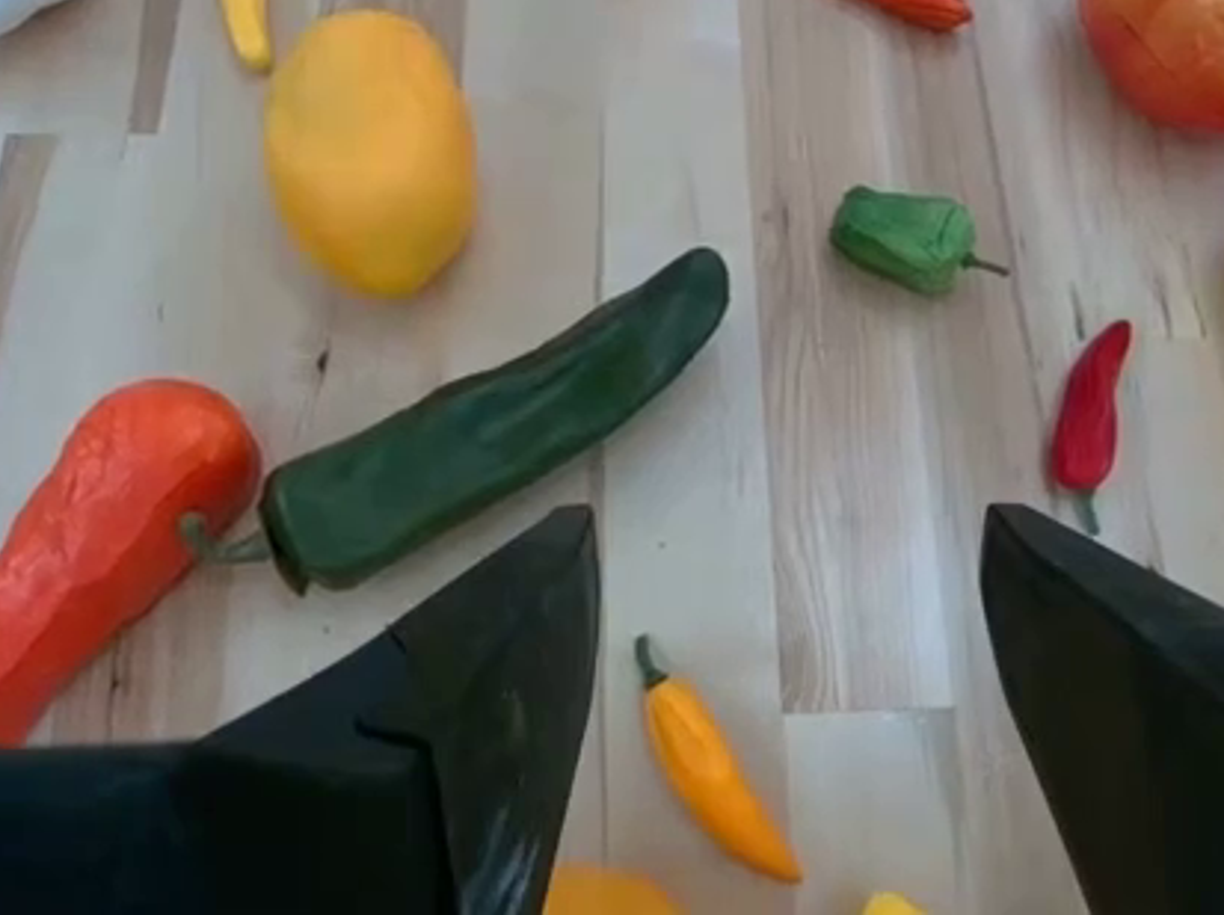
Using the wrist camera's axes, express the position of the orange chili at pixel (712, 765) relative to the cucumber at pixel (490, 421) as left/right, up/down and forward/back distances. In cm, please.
right: 5.3 / down: 7.9 / back: 0.7
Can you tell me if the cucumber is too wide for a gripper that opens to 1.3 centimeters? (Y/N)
Y
